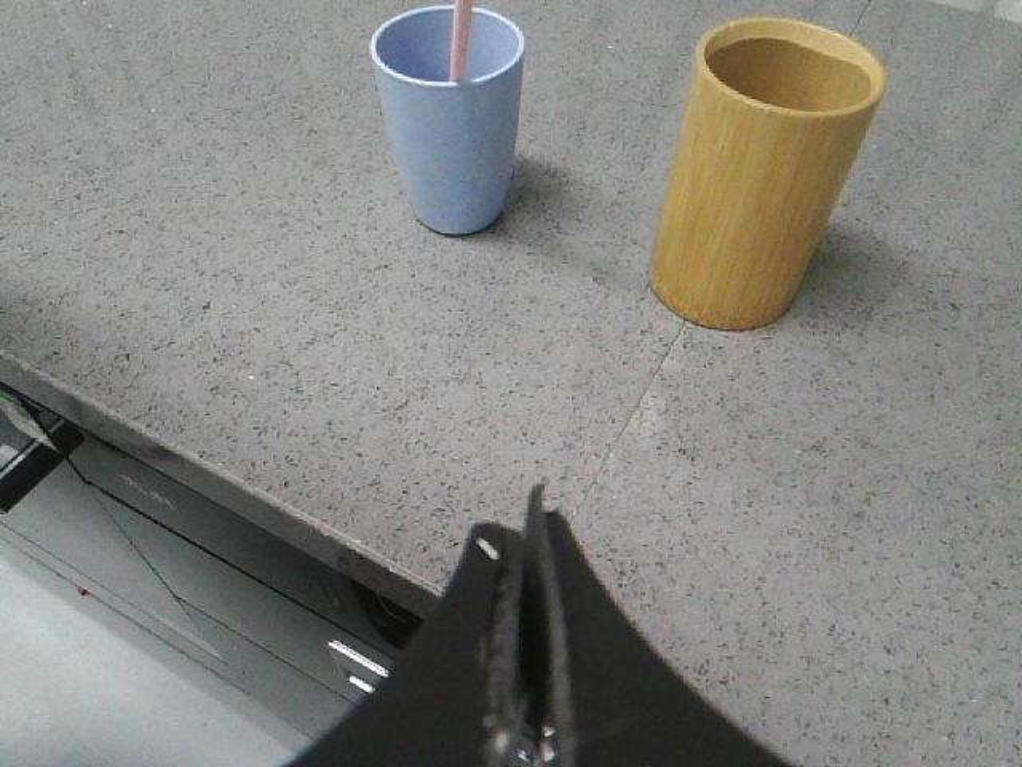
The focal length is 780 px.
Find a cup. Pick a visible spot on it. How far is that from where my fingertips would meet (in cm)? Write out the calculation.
Where the fingertips would meet: pixel (526, 580), depth ≈ 11.7 cm
Cup: pixel (452, 131), depth ≈ 39.8 cm
Forward = object depth - fingertip depth = 39.8 - 11.7 = 28.1 cm
Right of the fingertips ≈ -3.0 cm
Down from the fingertips ≈ -15.0 cm
Distance = √(forward² + right² + down²) = √(28.1² + (-3.0)² + (-15.0)²) = 32.0 cm
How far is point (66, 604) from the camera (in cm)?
122.2
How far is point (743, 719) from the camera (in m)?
0.295
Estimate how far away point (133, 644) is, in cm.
118.2
